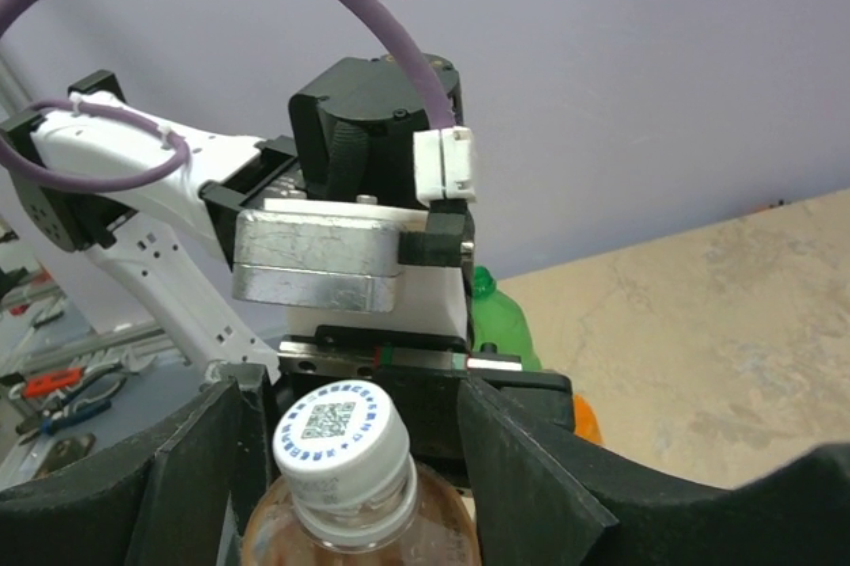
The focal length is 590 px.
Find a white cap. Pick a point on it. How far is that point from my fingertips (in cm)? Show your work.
Where the fingertips would meet: pixel (348, 392), depth ≈ 14.6 cm
White cap: pixel (341, 447), depth ≈ 12.7 cm
Forward = object depth - fingertip depth = 12.7 - 14.6 = -1.9 cm
Right of the fingertips ≈ -0.1 cm
Down from the fingertips ≈ 0.7 cm
Distance = √(forward² + right² + down²) = √((-1.9)² + (-0.1)² + 0.7²) = 2.0 cm
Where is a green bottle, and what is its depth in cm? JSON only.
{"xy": [497, 315], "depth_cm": 54.5}
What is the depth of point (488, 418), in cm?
11.3
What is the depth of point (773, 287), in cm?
59.9
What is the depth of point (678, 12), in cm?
61.3
